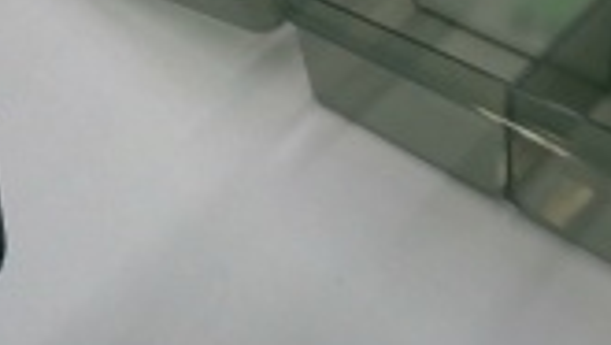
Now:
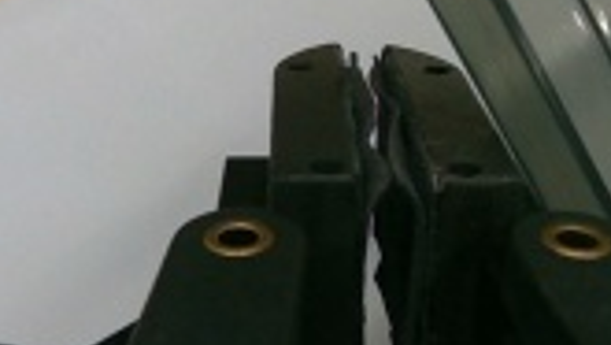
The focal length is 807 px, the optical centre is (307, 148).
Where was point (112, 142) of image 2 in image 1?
out of view
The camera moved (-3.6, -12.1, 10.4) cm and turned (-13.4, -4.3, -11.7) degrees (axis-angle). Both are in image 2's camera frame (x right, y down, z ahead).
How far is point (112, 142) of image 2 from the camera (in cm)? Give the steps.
Match in image 1: out of view, so can't triangulate
Depth by eye ≈ 15.3 cm
